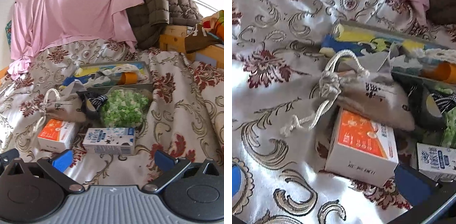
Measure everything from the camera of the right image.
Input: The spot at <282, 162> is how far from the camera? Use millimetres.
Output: 268 millimetres
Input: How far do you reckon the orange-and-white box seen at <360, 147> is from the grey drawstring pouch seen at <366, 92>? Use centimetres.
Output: 8.1 centimetres
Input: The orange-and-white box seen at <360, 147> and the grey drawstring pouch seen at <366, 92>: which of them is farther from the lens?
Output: the grey drawstring pouch
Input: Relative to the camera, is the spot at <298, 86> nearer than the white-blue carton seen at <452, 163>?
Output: no
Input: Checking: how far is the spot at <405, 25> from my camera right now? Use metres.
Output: 0.747 metres
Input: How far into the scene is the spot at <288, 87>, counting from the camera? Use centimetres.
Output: 39.7 centimetres
